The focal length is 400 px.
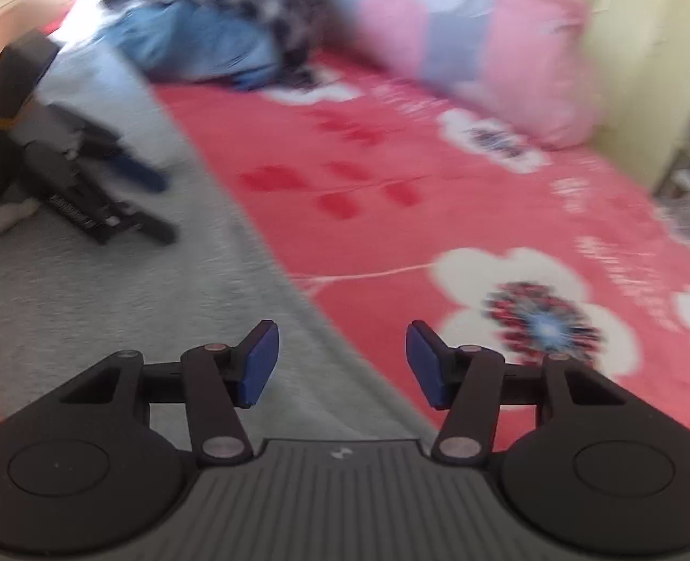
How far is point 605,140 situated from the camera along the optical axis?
158.5 centimetres

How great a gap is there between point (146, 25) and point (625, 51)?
2.02 meters

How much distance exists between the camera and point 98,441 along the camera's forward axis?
0.06m

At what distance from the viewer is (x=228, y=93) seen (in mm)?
549

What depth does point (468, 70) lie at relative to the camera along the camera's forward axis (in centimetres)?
72.0

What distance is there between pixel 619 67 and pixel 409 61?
4.840 ft

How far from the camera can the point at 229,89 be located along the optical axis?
0.56 m

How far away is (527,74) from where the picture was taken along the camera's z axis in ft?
2.30

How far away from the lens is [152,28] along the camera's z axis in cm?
44.4

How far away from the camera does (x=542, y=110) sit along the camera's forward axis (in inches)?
29.09

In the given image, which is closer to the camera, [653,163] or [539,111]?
[539,111]

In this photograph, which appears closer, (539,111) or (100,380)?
(100,380)

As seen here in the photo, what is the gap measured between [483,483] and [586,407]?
0.03 meters

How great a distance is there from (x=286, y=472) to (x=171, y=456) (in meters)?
0.02

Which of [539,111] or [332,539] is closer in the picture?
[332,539]

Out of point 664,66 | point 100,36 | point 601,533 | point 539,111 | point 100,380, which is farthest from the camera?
point 664,66

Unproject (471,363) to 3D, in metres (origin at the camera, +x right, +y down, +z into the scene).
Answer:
(0.031, 0.021, 0.094)

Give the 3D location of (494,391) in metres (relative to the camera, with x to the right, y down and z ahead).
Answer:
(0.032, 0.024, 0.080)

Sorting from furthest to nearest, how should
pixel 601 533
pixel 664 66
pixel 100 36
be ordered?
pixel 664 66, pixel 100 36, pixel 601 533

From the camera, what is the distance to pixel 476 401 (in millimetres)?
76

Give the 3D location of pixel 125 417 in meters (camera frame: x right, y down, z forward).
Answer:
(-0.041, 0.026, 0.064)

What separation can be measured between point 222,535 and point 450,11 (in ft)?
2.92

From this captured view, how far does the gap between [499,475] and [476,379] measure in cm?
3.2
